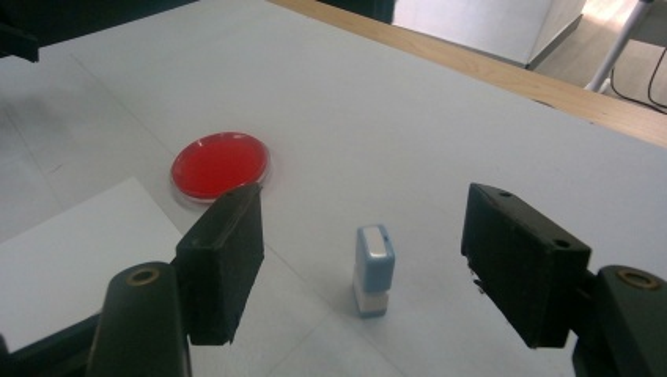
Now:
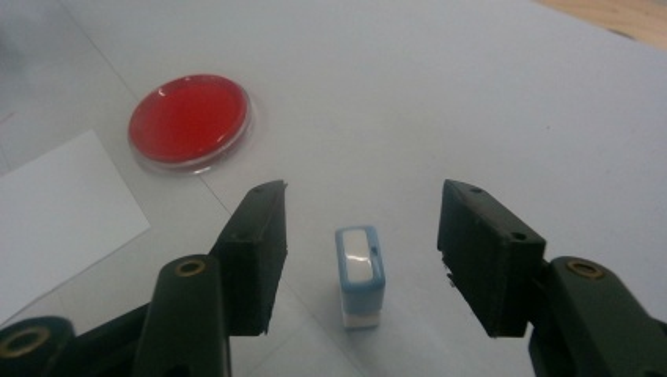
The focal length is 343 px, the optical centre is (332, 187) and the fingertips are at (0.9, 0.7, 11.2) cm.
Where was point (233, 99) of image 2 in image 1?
[257, 151]
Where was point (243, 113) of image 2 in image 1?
[264, 161]
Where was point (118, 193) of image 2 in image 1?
[162, 225]
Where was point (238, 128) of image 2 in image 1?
[262, 172]
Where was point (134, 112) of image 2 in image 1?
[175, 161]
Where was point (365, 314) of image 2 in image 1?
[378, 292]
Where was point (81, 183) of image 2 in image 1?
[128, 218]
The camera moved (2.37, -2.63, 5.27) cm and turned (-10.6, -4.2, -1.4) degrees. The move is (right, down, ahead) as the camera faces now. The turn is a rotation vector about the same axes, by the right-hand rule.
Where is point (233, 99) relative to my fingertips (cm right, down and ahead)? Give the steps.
Same point in image 1: (257, 151)
Lens distortion: small
Without the rotation = (257, 151) rotated by (10.6, 4.2, 1.4) degrees = (282, 84)
Parallax in x = 282 − 233 = 49 px
Pixels from centre = 282 − 332 = -50 px
Depth = (focal length × move right − pixels from centre × move ahead) / parallax = (343 × 2.37 − (-50) × 5.27) / 49 = (812.91 − (-263.5)) / 49 = 1076.41 / 49 = 22.0 cm
Right of the camera = (x − centre x) × depth / focal length = (233 − 332) × 22.0 / 343 = -6.3 cm
Down from the camera = (y − centre y) × depth / focal length = (99 − 187) × 22.0 / 343 = -5.6 cm
Offset = (right, down, depth) − fingertips = (-6.3, -5.6, 22.0) − (0.9, 0.7, 11.2) = (-7.2, -6.3, 10.8) cm
Between the fingers? no
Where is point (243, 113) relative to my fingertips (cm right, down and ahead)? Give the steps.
Same point in image 1: (264, 161)
Lens distortion: small
Without the rotation = (264, 161) rotated by (10.6, 4.2, 1.4) degrees = (290, 95)
Parallax in x = 290 − 243 = 47 px
Pixels from centre = 290 − 332 = -42 px
Depth = (focal length × move right − pixels from centre × move ahead) / parallax = (343 × 2.37 − (-42) × 5.27) / 47 = (812.91 − (-221.34)) / 47 = 1034.25 / 47 = 22.0 cm
Right of the camera = (x − centre x) × depth / focal length = (243 − 332) × 22.0 / 343 = -5.7 cm
Down from the camera = (y − centre y) × depth / focal length = (113 − 187) × 22.0 / 343 = -4.7 cm
Offset = (right, down, depth) − fingertips = (-5.7, -4.7, 22.0) − (0.9, 0.7, 11.2) = (-6.6, -5.4, 10.8) cm
Between the fingers? no
